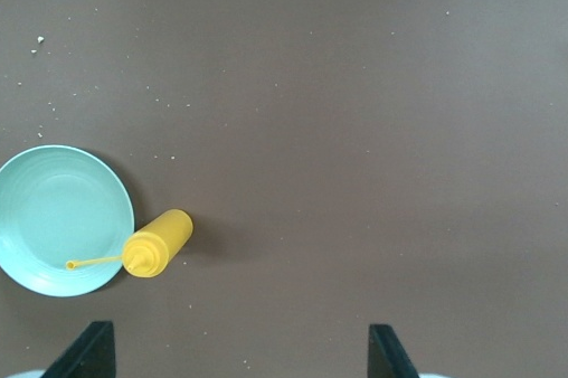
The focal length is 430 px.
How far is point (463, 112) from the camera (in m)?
0.555
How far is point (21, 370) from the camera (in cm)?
60.1
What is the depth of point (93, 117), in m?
0.564
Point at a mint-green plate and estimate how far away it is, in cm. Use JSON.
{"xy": [57, 219], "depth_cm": 57.3}
